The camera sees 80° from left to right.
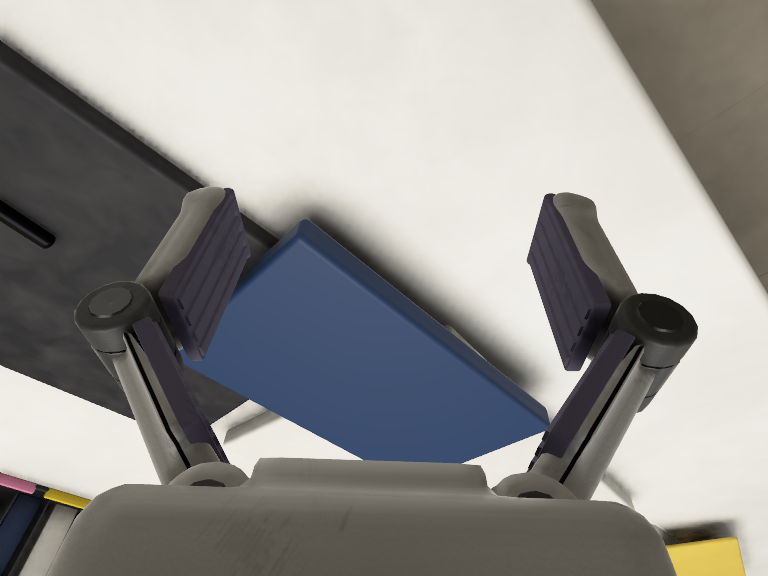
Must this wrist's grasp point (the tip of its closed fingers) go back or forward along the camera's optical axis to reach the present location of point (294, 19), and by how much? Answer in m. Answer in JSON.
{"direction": "forward", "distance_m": 0.158}

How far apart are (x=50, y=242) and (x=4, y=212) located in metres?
0.037

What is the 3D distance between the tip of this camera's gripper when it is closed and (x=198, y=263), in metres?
0.053

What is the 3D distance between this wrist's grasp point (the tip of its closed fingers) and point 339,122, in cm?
23.3

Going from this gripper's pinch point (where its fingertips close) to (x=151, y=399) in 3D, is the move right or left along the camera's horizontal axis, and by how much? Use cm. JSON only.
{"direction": "left", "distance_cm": 4.2}

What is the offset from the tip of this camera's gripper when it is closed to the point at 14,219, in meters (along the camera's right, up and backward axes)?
(-0.301, 0.039, -0.237)

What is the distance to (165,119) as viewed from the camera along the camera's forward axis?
34.2 cm

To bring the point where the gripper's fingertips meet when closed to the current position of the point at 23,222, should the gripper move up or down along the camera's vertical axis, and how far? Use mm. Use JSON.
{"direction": "up", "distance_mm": 37}

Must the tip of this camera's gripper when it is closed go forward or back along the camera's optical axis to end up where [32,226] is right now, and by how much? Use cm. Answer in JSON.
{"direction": "forward", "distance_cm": 24.5}

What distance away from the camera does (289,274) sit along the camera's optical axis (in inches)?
14.88

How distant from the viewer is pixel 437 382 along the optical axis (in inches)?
18.26

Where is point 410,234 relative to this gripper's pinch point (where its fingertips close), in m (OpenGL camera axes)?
(0.023, 0.031, -0.274)

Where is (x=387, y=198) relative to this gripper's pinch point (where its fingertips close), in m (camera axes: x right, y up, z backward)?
(0.002, 0.058, -0.248)

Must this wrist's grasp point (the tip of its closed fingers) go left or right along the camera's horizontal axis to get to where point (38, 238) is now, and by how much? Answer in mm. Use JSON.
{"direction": "left", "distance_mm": 290}

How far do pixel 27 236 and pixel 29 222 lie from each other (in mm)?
12

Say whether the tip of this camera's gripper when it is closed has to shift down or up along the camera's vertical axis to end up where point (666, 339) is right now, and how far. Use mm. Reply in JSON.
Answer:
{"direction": "down", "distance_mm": 27}

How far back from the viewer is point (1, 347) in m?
0.508

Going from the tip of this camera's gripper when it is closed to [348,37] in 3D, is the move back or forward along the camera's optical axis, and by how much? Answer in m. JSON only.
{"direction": "forward", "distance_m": 0.164}

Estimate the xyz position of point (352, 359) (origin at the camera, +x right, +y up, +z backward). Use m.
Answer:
(-0.031, -0.070, -0.447)
